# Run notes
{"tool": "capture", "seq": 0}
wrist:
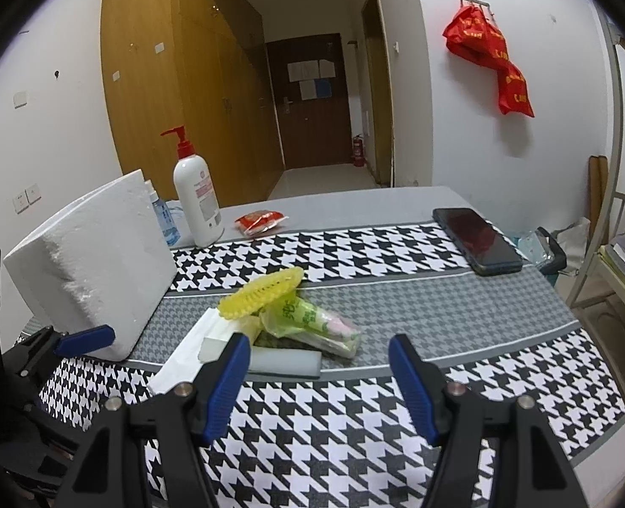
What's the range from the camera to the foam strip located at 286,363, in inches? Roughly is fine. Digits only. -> 7
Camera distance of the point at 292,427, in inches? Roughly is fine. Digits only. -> 6
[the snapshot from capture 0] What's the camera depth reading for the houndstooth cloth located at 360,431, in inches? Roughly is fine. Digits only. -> 6
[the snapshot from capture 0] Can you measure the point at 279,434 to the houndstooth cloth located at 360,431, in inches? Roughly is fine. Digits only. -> 2
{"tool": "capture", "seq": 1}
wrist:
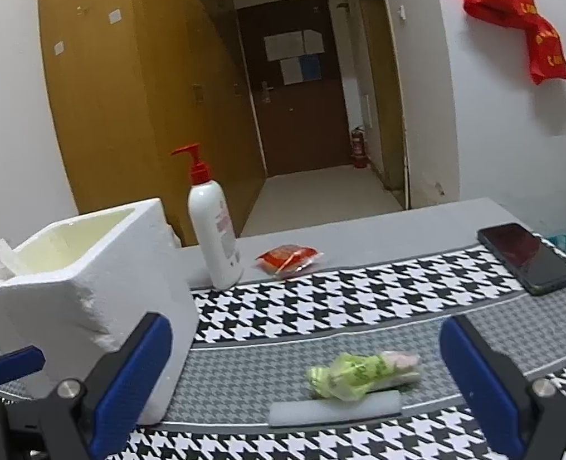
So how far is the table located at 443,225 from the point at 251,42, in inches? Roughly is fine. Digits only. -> 144
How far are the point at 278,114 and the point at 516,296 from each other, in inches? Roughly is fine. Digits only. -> 147
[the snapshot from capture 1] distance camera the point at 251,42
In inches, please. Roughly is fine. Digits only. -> 135
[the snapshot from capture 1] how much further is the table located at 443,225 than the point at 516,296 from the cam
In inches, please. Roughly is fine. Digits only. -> 8
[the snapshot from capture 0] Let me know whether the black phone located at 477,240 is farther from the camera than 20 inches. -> no
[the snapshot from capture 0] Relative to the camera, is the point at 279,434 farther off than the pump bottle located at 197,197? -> no
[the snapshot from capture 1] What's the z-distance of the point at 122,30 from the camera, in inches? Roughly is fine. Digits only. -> 48
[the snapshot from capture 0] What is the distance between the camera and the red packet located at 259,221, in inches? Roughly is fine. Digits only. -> 15
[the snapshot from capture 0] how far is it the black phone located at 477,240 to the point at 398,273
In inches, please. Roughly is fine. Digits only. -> 5
